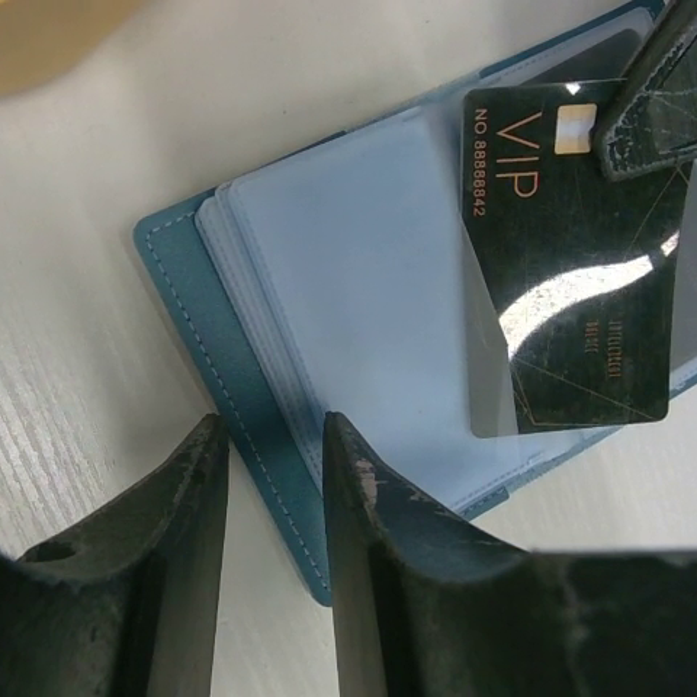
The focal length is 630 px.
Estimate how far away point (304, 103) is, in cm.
15.7
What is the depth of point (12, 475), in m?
0.14
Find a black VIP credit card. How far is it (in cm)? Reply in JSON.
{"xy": [574, 233], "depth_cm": 15.5}
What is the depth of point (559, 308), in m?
0.16
